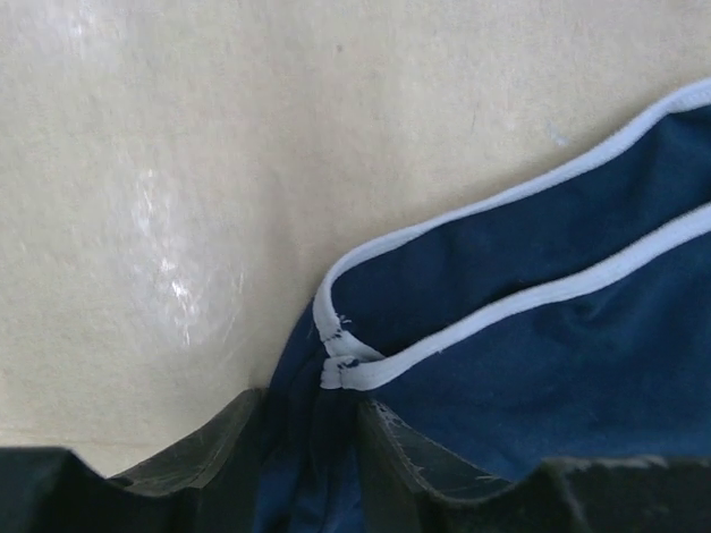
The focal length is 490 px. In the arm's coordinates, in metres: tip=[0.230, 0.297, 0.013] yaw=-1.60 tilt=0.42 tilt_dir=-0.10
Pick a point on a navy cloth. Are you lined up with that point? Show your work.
Navy cloth: at (635, 369)
Where the gripper would land: (307, 399)
Offset right in the image ≈ 0.095 m
Offset up in the image ≈ 0.011 m
Image right, in the arm's axes = (cos(yaw), sin(yaw)) = (cos(-1.60), sin(-1.60)) = (-0.029, -1.000)
Image up, in the arm's axes = (-sin(yaw), cos(yaw)) = (1.000, -0.029)
Move = offset right × image right + offset up × image up = 0.095 × (-0.029, -1.000) + 0.011 × (1.000, -0.029) = (0.008, -0.095) m
New position = tip + move = (0.230, 0.297) + (0.008, -0.095) = (0.238, 0.202) m
Distance to move = √(0.008² + (-0.095)²) = 0.095 m
Lined up (within 0.02 m)? 0.095 ≥ 0.02, so no
